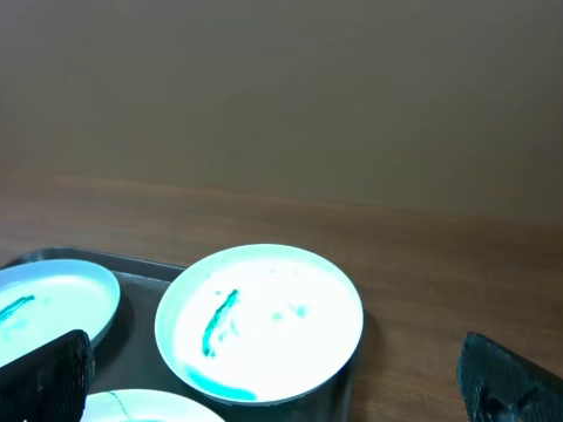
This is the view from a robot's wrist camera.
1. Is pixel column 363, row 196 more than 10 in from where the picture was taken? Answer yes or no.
Yes
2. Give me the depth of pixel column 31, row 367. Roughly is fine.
3 in
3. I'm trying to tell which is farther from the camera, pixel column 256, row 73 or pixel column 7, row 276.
Pixel column 256, row 73
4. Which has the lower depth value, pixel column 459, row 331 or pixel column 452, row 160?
Pixel column 459, row 331
